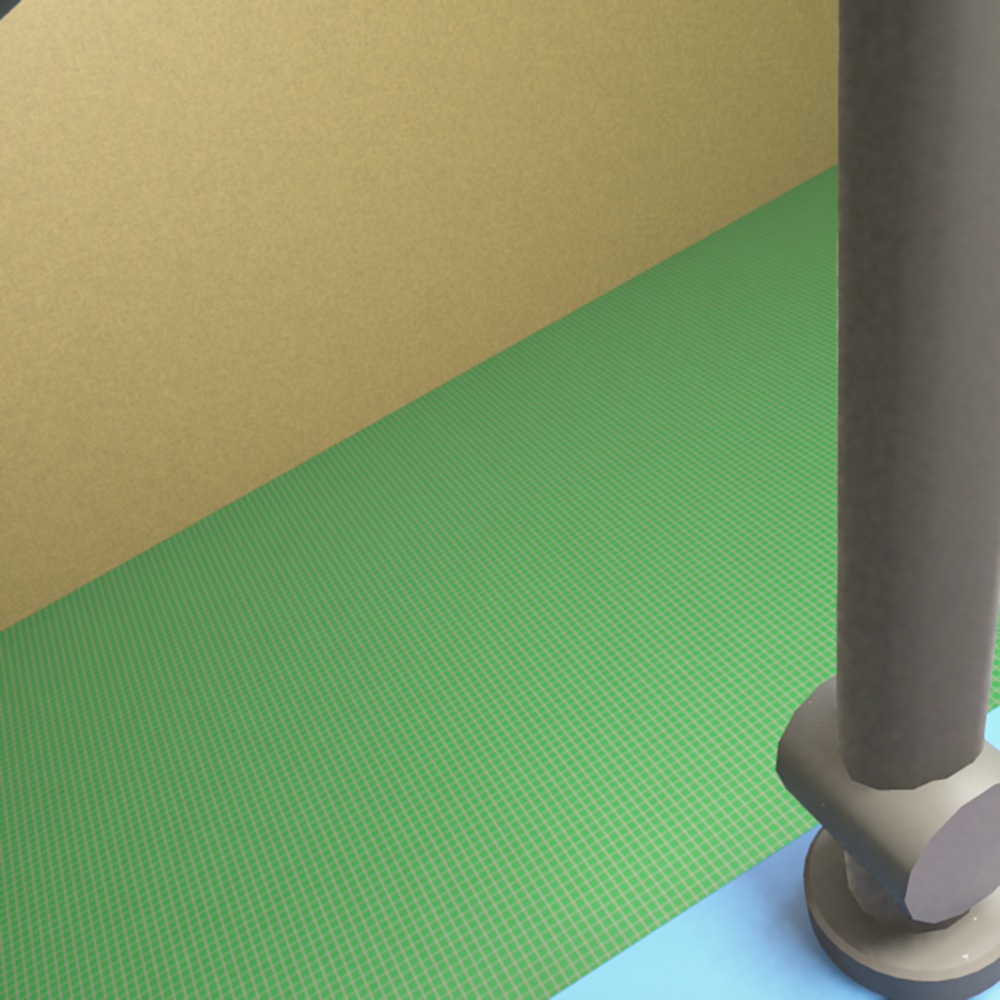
Say which is more distant from the camera: the spot at pixel (870, 295) or the spot at pixel (949, 951).
The spot at pixel (949, 951)
How far off is the spot at pixel (134, 708) from whoever took this picture (metres)?
2.37 m
Next, the distance between the spot at pixel (483, 290) and the spot at pixel (134, 708). Give it in metres.
1.46 m
How far off is the spot at pixel (823, 53) from whoever took this picture (metres)?
3.38 m
